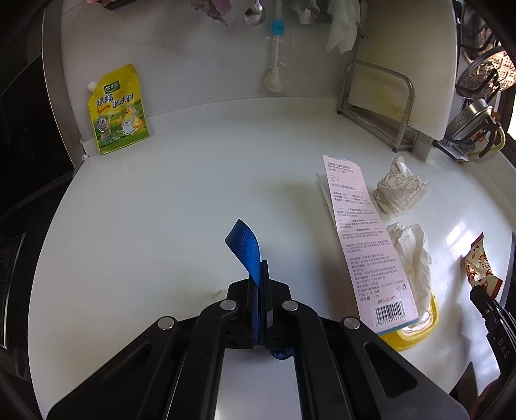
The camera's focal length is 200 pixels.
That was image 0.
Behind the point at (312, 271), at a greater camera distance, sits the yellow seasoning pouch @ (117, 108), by 4.9 inches.
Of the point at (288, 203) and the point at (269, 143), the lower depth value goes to the point at (288, 203).
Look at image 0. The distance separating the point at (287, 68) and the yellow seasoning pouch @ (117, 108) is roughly 15.1 inches.
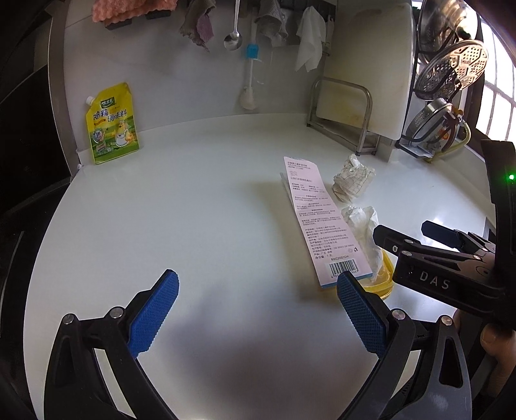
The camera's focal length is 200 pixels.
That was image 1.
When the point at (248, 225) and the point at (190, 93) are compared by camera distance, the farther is the point at (190, 93).
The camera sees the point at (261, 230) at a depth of 8.9 inches.
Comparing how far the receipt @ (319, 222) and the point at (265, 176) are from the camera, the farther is the point at (265, 176).
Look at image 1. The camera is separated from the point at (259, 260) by 7.6 inches.
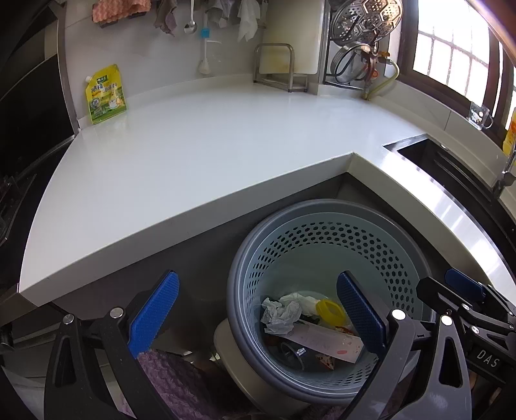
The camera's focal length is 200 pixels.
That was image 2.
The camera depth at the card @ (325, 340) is 11.1 inches.
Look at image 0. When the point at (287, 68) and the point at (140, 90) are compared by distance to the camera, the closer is the point at (140, 90).
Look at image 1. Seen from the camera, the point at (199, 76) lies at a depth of 14.6 inches.
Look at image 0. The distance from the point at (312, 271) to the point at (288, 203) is 3.3 inches.
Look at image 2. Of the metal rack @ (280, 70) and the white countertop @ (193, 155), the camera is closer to the white countertop.
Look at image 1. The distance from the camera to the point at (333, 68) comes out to 16.0 inches.
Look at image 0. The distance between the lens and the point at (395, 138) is 12.7 inches.
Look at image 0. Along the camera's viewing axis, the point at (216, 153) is 11.7 inches out.
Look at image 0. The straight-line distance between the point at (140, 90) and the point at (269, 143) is 11.8 inches.
